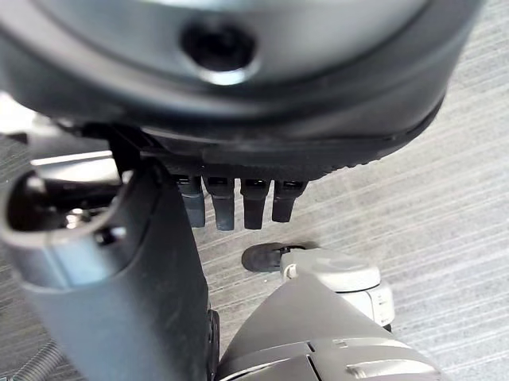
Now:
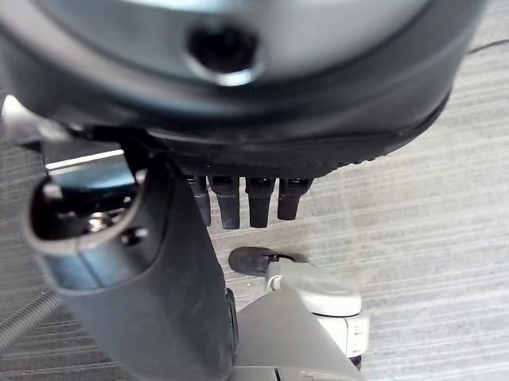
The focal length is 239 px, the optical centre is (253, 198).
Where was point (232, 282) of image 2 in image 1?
[249, 281]
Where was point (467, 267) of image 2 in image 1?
[483, 226]
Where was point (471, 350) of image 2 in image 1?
[502, 309]
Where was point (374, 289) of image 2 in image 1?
[391, 264]
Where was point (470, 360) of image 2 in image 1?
[503, 320]
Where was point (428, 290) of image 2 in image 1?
[447, 256]
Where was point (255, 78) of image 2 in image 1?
moved
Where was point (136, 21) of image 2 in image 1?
moved
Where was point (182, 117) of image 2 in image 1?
on the gripper
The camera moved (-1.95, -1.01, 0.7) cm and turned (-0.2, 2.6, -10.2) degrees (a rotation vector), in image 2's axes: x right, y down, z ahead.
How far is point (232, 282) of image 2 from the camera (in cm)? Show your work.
In image 1: (249, 281)
Lens distortion: small
Without the rotation = (249, 281) rotated by (0.2, -2.6, 10.2) degrees = (224, 277)
Disparity in x = 224 − 232 = -8 px, too small to triangulate
Estimated depth ≈ 59.2 cm
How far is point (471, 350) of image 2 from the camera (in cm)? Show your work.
In image 1: (502, 309)
Lens distortion: too large to triangulate
Estimated depth ≈ 52.7 cm
